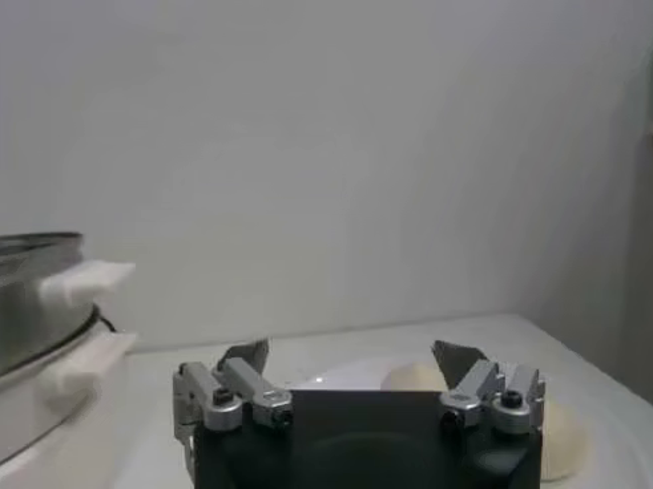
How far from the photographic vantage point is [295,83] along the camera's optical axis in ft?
1.99

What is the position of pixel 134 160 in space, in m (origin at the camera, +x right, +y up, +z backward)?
(-0.267, 0.118, -0.610)

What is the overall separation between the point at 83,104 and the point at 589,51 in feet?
2.40

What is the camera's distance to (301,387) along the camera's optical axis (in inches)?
20.80

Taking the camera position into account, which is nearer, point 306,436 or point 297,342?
point 306,436

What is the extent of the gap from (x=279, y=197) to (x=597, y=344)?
0.60 metres

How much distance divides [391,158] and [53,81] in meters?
0.47

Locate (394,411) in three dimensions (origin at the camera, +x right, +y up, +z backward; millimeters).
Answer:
(24, -58, -152)

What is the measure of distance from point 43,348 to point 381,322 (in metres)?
0.49

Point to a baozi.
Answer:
[412, 379]

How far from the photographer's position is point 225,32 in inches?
22.98

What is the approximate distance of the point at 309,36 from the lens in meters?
0.60

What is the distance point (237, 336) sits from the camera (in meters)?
0.67

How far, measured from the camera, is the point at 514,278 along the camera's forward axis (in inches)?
27.56

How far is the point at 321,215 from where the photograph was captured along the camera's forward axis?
25.57 inches

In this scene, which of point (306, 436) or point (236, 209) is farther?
point (236, 209)

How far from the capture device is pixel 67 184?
0.61m
